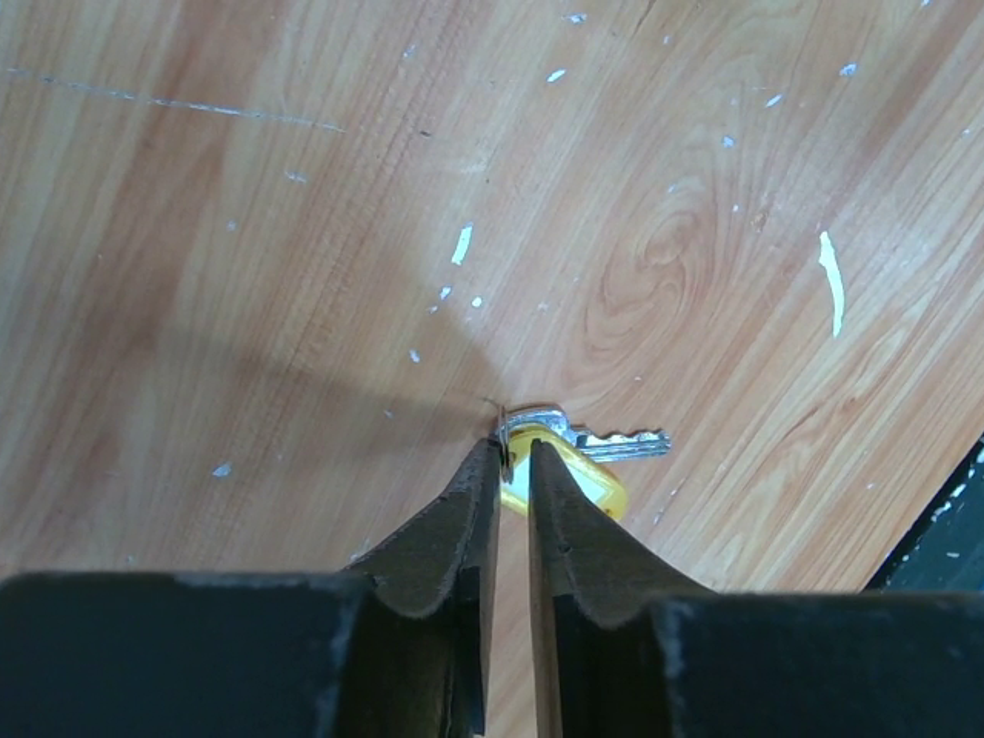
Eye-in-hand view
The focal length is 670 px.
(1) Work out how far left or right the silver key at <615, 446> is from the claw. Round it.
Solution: right 0.03 metres
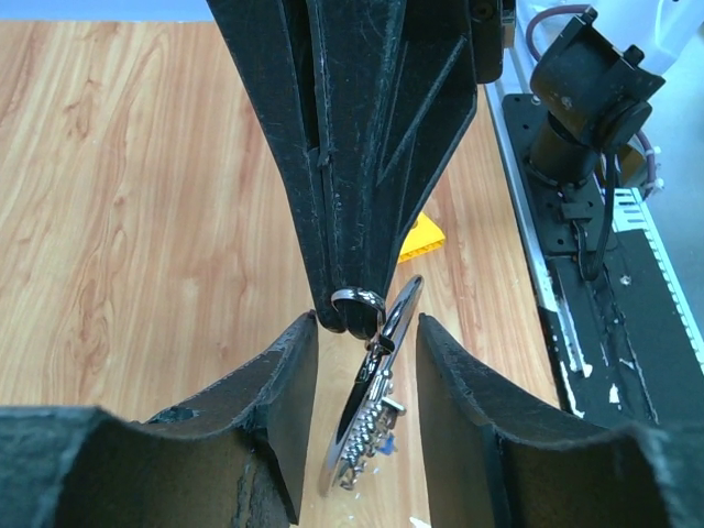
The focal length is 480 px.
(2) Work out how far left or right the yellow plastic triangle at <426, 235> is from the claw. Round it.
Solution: right 0.05 metres
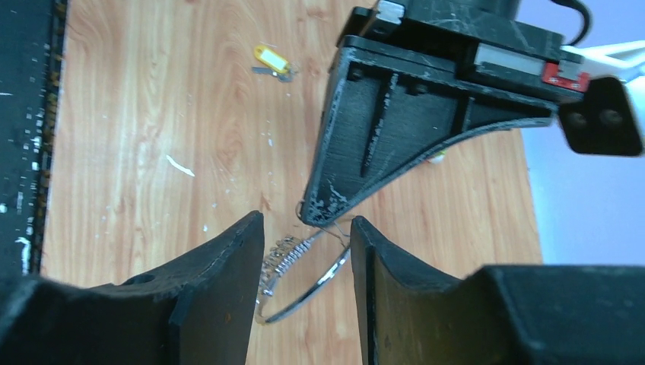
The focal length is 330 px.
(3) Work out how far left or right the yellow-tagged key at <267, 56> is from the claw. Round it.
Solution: left 0.06 metres
